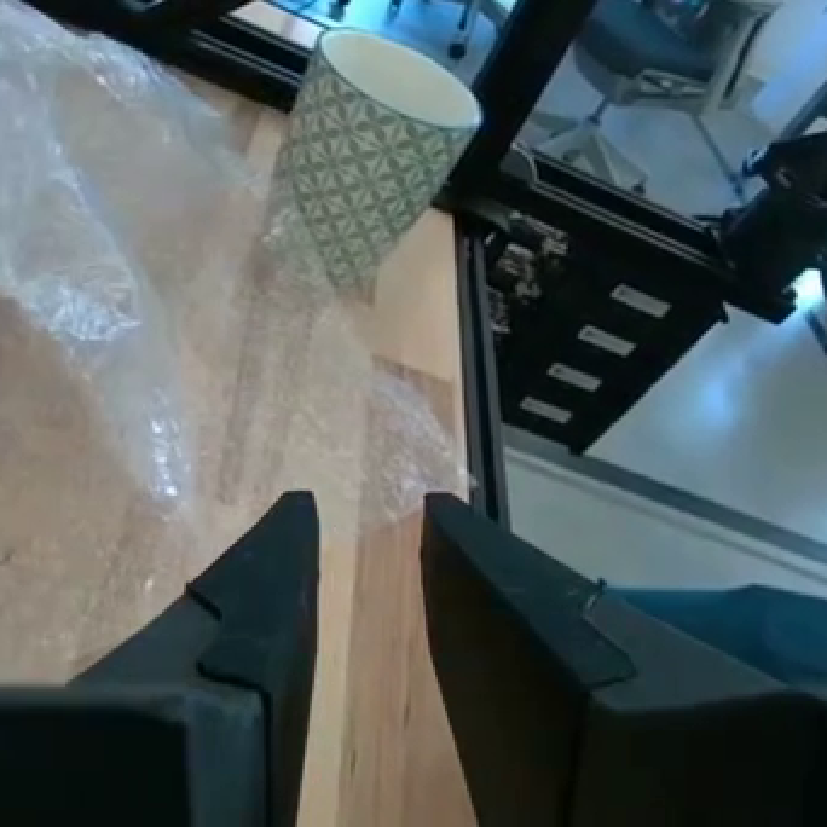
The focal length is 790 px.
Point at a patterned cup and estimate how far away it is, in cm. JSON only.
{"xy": [385, 114], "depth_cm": 33.3}
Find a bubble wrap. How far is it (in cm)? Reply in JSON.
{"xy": [73, 441], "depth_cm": 29.0}
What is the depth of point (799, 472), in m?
2.071
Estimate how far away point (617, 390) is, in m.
0.642
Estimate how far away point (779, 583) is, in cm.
171.8
